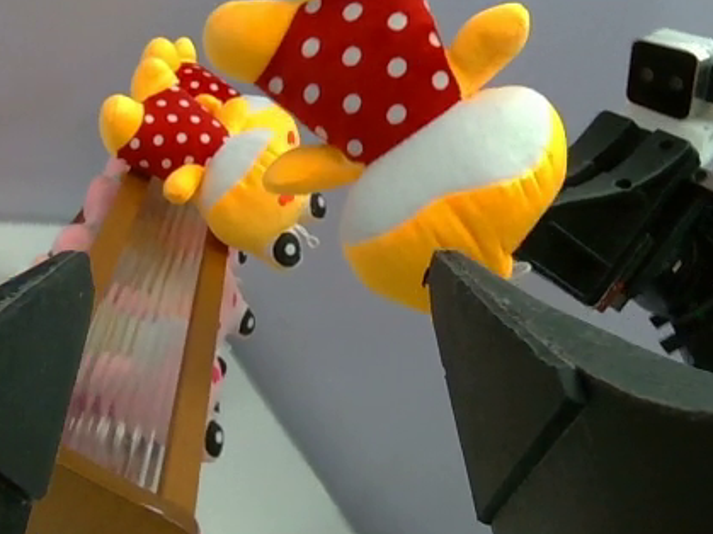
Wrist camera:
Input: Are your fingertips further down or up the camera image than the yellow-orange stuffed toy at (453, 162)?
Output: Down.
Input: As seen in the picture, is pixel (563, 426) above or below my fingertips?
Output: Below.
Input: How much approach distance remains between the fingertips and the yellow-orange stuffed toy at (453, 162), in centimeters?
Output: 9.8cm.
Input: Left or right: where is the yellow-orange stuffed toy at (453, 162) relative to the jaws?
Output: Right.
